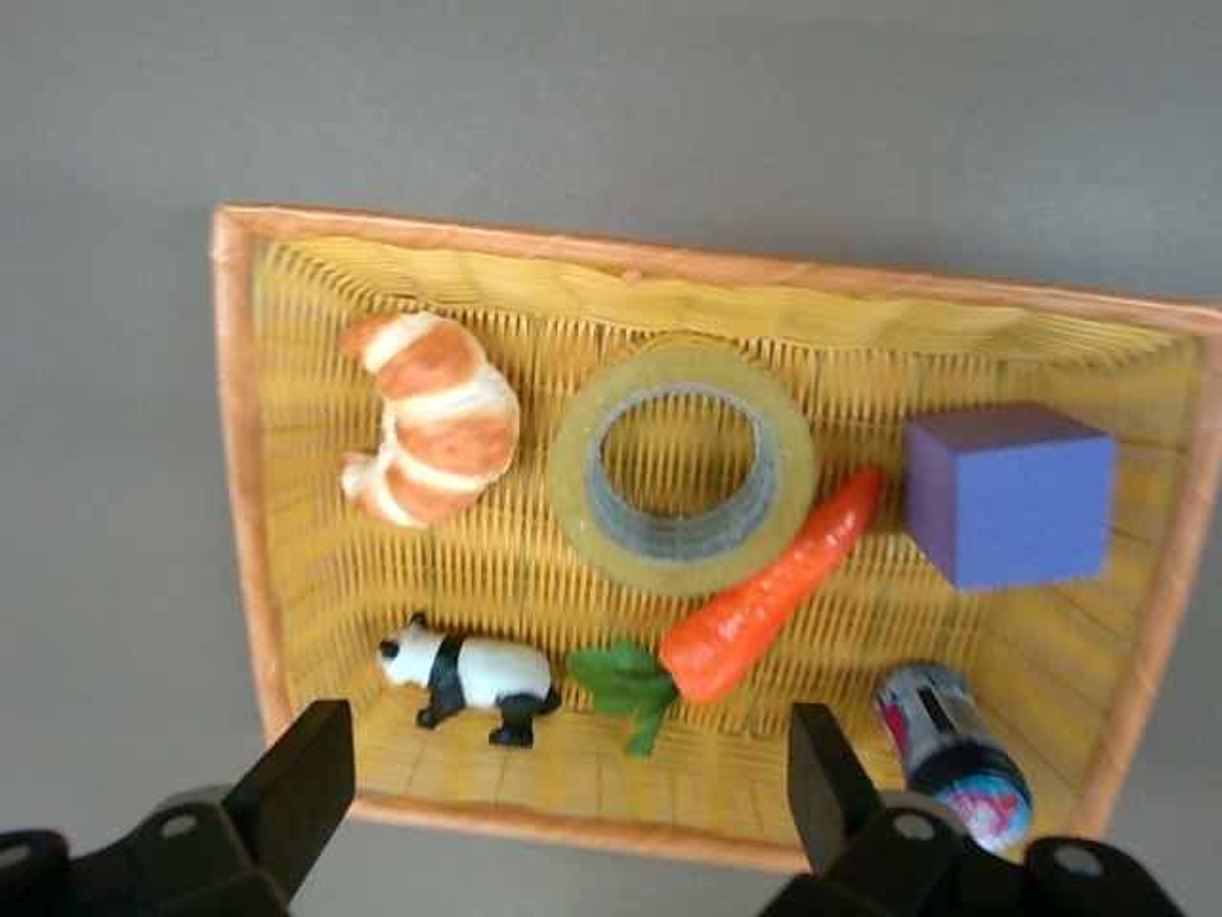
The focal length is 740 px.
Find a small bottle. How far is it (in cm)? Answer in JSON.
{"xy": [957, 763], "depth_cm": 31.8}
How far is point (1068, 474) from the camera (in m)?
0.287
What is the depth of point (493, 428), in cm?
31.5
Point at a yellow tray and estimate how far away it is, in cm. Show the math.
Location: (871, 348)
Opposite edges: (234, 505), (1184, 606)
Apparent size = √((1184 − 234)² + (606 − 505)²) = 955 px
Physical size ≈ 39.8 cm
Depth = focal length × physical size / apparent size = 740 × 39.8 / 955 = 30.8 cm
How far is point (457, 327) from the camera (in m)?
0.316
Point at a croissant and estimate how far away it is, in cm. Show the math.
Location: (451, 415)
Opposite edges: (429, 314), (429, 526)
Apparent size = 526 − 314 = 212 px
Physical size ≈ 9.4 cm
Depth = focal length × physical size / apparent size = 740 × 9.4 / 212 = 32.8 cm
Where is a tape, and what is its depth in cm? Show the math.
Location: (663, 554)
Opposite edges: (570, 538), (793, 402)
Apparent size = √((793 − 570)² + (538 − 402)²) = 261 px
Physical size ≈ 11.1 cm
Depth = focal length × physical size / apparent size = 740 × 11.1 / 261 = 31.5 cm
